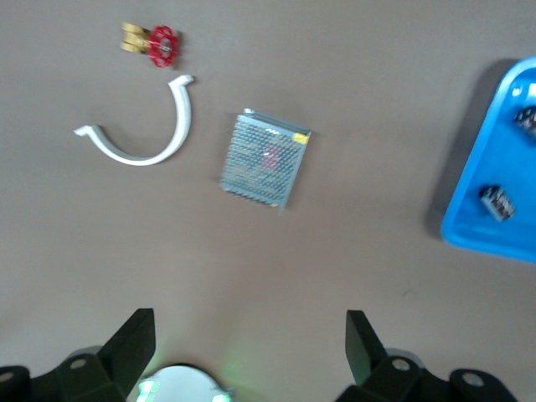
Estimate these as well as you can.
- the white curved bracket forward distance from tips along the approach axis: 303 mm
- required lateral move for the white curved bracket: left
